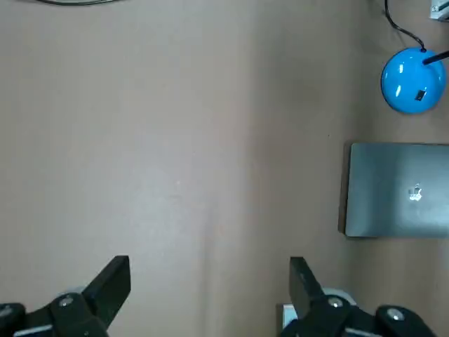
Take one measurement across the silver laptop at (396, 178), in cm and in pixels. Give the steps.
True size ~ 21.0 cm
Edges: (396, 236), (397, 144)
Size in pixels = sqrt((397 - 396)**2 + (236 - 144)**2) = 92 px
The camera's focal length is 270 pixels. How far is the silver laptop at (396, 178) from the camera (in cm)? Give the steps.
Distance = focal length * true size / size in pixels = 270 * 21.0 / 92 = 61.6 cm
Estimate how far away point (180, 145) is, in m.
0.59
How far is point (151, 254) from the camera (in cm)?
61.6
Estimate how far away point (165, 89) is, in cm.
58.3
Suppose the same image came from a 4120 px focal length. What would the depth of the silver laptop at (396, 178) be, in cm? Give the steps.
Distance = focal length * true size / size in pixels = 4120 * 21.0 / 92 = 940.4 cm
